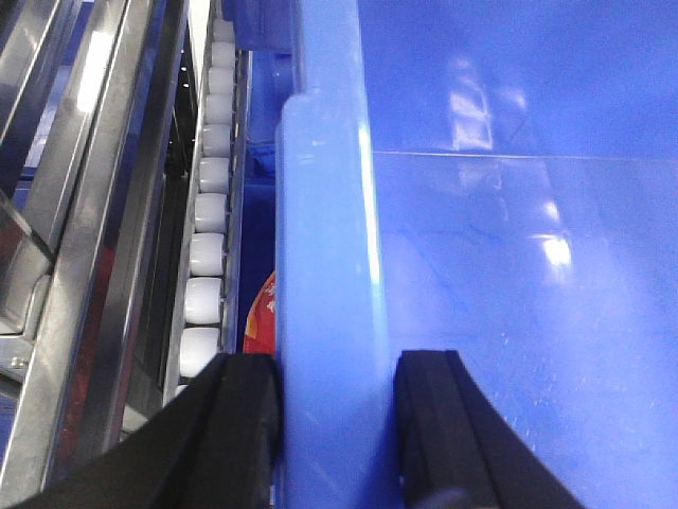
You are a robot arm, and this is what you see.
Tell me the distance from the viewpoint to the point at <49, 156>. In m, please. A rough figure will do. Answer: 0.36 metres
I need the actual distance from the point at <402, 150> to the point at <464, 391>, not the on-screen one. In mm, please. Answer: 255 millimetres
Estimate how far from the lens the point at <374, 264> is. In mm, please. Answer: 102 millimetres
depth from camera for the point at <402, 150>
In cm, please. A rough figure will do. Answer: 33 centimetres
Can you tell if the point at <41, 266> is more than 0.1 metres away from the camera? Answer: yes
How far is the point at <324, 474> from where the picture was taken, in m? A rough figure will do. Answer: 0.09 metres
